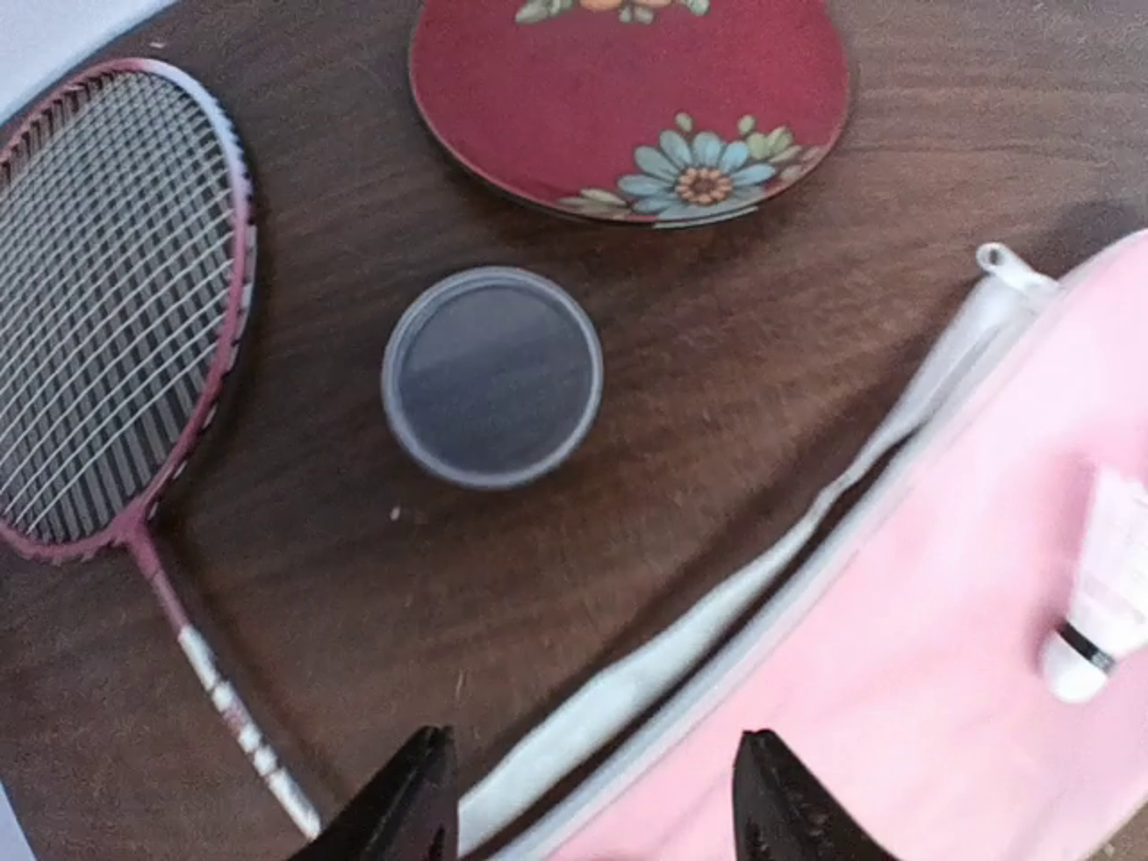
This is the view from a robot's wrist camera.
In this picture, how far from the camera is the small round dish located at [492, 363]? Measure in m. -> 0.184 metres
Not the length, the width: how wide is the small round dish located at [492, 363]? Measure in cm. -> 6.7 centimetres
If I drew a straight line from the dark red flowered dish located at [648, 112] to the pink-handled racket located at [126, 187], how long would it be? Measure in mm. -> 214 millimetres
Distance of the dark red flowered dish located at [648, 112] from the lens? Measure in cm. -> 18.3 centimetres
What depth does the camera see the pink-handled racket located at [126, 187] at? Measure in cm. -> 18.6 centimetres
